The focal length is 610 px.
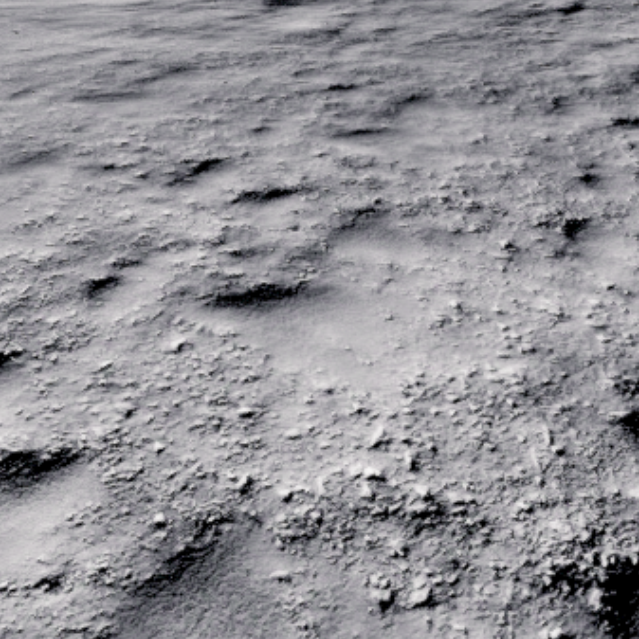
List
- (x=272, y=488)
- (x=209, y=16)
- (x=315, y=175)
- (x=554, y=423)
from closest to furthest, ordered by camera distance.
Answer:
(x=272, y=488)
(x=554, y=423)
(x=315, y=175)
(x=209, y=16)

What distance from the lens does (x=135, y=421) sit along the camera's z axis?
12.8 feet

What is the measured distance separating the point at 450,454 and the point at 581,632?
3.58ft

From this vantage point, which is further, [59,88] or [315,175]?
[59,88]

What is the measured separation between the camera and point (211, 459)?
148 inches

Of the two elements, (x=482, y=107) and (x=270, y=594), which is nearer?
(x=270, y=594)

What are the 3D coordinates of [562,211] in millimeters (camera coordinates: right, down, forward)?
(2561, -1207, 7122)

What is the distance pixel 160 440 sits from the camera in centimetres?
381

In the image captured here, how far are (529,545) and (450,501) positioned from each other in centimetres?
44

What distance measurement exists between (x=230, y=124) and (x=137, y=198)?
2523mm

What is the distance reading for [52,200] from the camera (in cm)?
629

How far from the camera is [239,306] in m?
5.09

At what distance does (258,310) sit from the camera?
5.08 m

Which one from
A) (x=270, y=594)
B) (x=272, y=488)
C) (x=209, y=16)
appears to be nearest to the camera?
(x=270, y=594)

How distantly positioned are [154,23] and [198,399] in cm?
1176

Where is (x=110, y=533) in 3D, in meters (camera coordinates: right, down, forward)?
(-1.14, 1.16, 3.24)

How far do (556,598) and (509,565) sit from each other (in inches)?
9.5

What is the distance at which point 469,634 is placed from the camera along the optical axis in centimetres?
323

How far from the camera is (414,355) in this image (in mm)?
4860

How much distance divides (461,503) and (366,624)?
0.98 meters

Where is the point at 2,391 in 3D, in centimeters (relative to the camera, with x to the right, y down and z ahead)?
(-219, 51, 393)

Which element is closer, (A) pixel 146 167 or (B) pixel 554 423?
(B) pixel 554 423

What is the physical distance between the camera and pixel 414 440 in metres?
4.14
